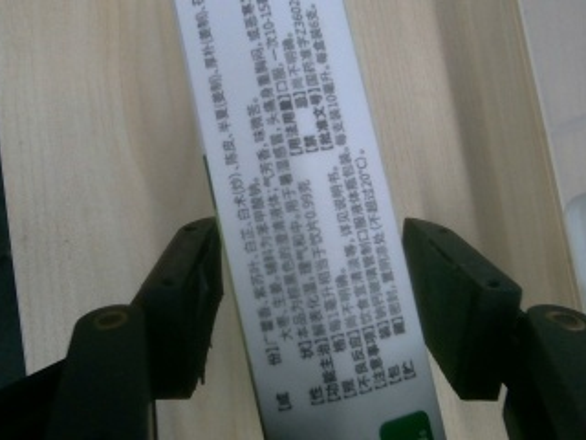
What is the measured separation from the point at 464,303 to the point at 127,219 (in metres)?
0.124

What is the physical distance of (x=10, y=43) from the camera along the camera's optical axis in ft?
0.488

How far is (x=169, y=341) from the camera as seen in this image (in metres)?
0.072

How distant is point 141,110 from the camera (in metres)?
0.152

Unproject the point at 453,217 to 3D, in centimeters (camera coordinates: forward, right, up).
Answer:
(16.1, 6.3, 0.1)

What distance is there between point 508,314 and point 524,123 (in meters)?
0.122

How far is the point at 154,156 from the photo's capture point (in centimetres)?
15.2

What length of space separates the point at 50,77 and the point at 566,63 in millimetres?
206

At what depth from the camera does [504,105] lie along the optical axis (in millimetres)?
163

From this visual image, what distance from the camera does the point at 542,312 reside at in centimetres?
6.9

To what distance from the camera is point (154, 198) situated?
15.2cm

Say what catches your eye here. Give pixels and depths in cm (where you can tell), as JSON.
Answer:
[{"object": "tabletop", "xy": [70, 138], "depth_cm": 15.0}, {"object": "white-and-green medicine box", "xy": [304, 220]}]

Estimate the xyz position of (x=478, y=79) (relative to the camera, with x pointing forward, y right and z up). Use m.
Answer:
(0.163, 0.074, 0.056)

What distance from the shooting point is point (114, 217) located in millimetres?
151

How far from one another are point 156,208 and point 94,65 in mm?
61
